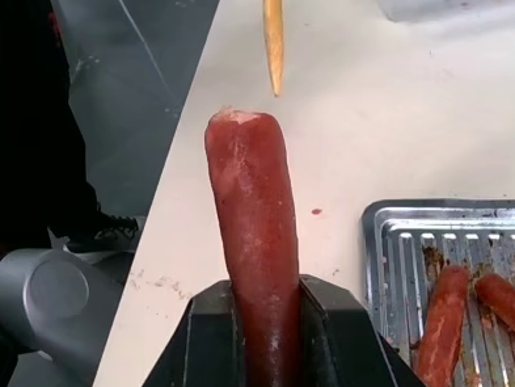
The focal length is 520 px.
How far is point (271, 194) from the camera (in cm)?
9.0
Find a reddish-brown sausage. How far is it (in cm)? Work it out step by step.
Position in the image: (439, 349)
Endpoints: (425, 331), (460, 339)
Span in pixels = sqrt((460 - 425)**2 + (339 - 331)**2) = 36 px
Actual span ~ 1.6 cm
Depth = focal length * actual span / span in pixels = 520 * 1.6 / 36 = 23.1 cm
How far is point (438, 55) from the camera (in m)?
0.396
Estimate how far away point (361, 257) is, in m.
0.289
